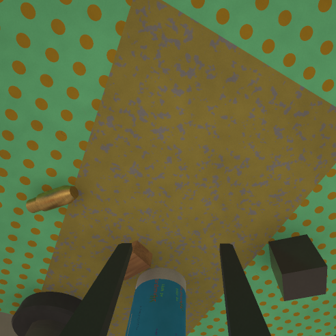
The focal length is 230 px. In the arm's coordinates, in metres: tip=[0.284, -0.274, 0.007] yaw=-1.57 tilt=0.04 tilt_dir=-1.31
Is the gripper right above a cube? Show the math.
Cube: at (298, 268)
Going straight down, the gripper lands at: (180, 164)
Error right in the image ≈ 0.108 m
Error up in the image ≈ -0.091 m
Image right, in the arm's axes = (cos(yaw), sin(yaw)) = (cos(-1.57), sin(-1.57)) = (0.001, -1.000)
Image up, in the arm's axes = (-sin(yaw), cos(yaw)) = (1.000, 0.001)
Move = error right · image right + error up · image up = 0.108 · (0.001, -1.000) + (-0.091) · (1.000, 0.001) = (-0.091, -0.108) m
Target = tip + move = (0.284, -0.274) + (-0.091, -0.108) = (0.193, -0.382) m
Distance to move = √((-0.091)² + (-0.108)²) = 0.141 m
Lined up (within 0.02 m)? 0.141 ≥ 0.02, so no
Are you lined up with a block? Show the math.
Block: at (138, 260)
Going straight down, the gripper lands at: (180, 164)
Error right in the image ≈ -0.045 m
Error up in the image ≈ -0.099 m
Image right, in the arm's axes = (cos(yaw), sin(yaw)) = (cos(-1.57), sin(-1.57)) = (0.001, -1.000)
Image up, in the arm's axes = (-sin(yaw), cos(yaw)) = (1.000, 0.001)
Move = error right · image right + error up · image up = -0.045 · (0.001, -1.000) + (-0.099) · (1.000, 0.001) = (-0.099, 0.045) m
Target = tip + move = (0.284, -0.274) + (-0.099, 0.045) = (0.185, -0.229) m
Distance to move = √((-0.099)² + 0.045²) = 0.109 m
Lined up (within 0.02 m)? 0.109 ≥ 0.02, so no
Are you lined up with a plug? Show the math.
Plug: at (53, 198)
Going straight down, the gripper lands at: (180, 164)
Error right in the image ≈ -0.109 m
Error up in the image ≈ -0.023 m
Image right, in the arm's axes = (cos(yaw), sin(yaw)) = (cos(-1.57), sin(-1.57)) = (0.001, -1.000)
Image up, in the arm's axes = (-sin(yaw), cos(yaw)) = (1.000, 0.001)
Move = error right · image right + error up · image up = -0.109 · (0.001, -1.000) + (-0.023) · (1.000, 0.001) = (-0.023, 0.109) m
Target = tip + move = (0.284, -0.274) + (-0.023, 0.109) = (0.261, -0.165) m
Distance to move = √((-0.023)² + 0.109²) = 0.111 m
Lined up (within 0.02 m)? 0.111 ≥ 0.02, so no
